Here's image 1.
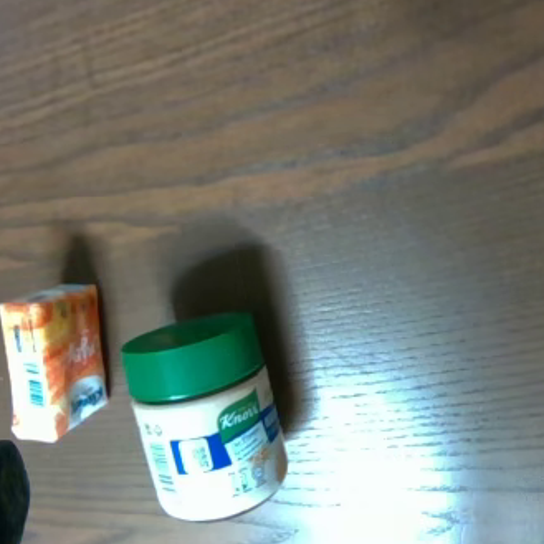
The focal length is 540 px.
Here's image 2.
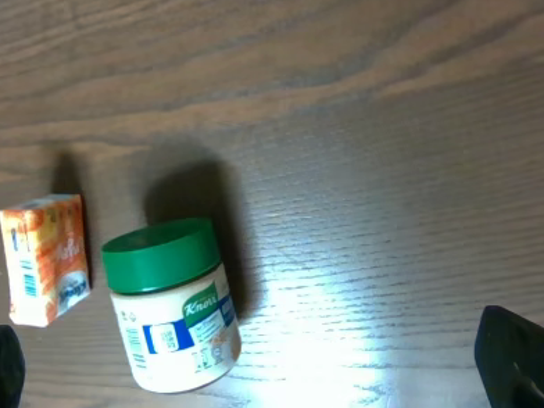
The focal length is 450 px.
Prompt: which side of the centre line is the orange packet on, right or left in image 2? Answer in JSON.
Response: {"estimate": "left"}

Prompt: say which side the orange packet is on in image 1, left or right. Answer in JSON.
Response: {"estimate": "left"}

